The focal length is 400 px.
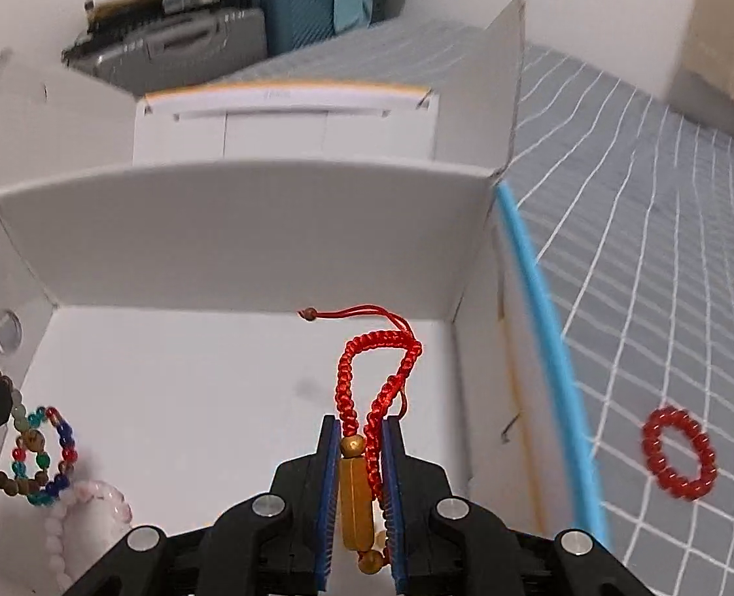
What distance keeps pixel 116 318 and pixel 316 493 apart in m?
0.263

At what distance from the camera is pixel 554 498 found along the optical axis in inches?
4.22

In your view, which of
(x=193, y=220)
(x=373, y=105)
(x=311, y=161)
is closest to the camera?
(x=311, y=161)

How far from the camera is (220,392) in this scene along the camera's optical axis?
23.4 centimetres

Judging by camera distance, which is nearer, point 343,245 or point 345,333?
point 343,245

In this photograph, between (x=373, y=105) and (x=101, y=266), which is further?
(x=373, y=105)

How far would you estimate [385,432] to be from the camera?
0.106 meters

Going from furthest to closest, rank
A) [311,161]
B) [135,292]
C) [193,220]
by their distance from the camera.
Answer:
1. [135,292]
2. [193,220]
3. [311,161]

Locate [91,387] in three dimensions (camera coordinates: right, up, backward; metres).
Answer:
(-0.191, -0.058, -0.227)

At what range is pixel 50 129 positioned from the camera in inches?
9.47

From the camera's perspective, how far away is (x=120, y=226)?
0.215 meters

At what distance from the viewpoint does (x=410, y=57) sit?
811mm

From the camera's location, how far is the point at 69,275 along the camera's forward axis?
0.800 feet

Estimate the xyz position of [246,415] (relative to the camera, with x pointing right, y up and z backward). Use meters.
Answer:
(-0.072, -0.069, -0.225)

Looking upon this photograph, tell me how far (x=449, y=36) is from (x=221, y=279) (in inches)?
39.83

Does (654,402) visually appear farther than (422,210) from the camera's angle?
Yes

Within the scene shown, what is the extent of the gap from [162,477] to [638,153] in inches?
33.74

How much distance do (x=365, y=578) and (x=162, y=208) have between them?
0.230 meters

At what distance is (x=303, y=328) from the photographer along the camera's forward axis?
269 millimetres

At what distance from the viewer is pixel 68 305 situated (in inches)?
10.59

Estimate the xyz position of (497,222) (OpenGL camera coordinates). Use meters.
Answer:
(0.063, 0.037, -0.188)

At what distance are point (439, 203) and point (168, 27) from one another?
0.845 meters

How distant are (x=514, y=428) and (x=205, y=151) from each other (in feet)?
1.327
